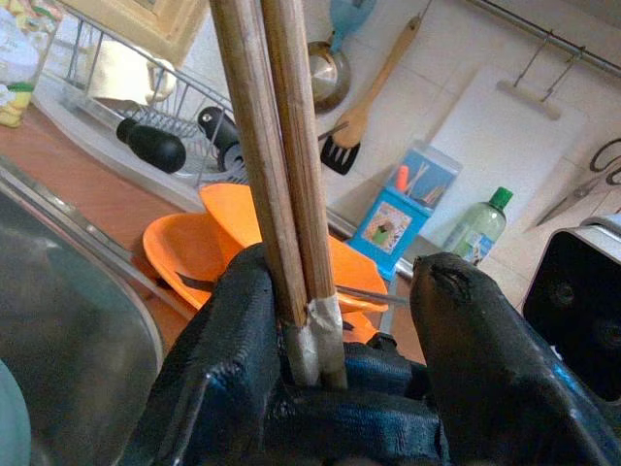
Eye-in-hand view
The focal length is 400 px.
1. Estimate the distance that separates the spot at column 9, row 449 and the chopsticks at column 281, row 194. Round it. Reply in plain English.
It's about 23 cm.
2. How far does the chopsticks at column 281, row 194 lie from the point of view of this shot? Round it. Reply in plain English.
The depth is 8 cm.
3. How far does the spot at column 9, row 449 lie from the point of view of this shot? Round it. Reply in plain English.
20 cm, roughly.
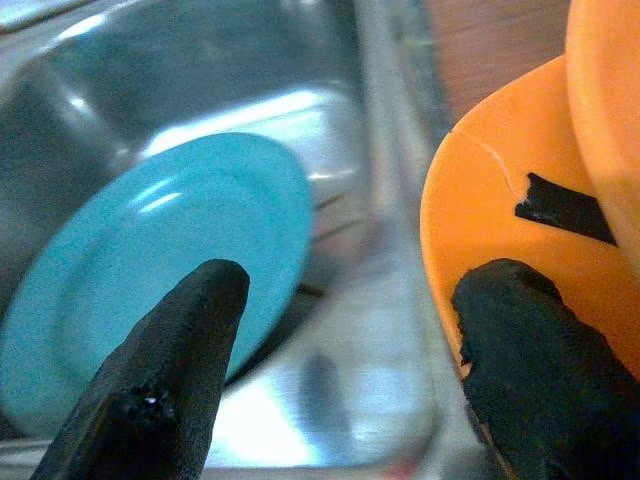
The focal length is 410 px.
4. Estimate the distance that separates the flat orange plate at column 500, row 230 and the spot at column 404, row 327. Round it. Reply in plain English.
It's about 4 cm.
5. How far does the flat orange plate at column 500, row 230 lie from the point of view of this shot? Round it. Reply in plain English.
The depth is 12 cm.
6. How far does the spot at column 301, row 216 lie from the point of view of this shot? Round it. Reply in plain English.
24 cm, roughly.
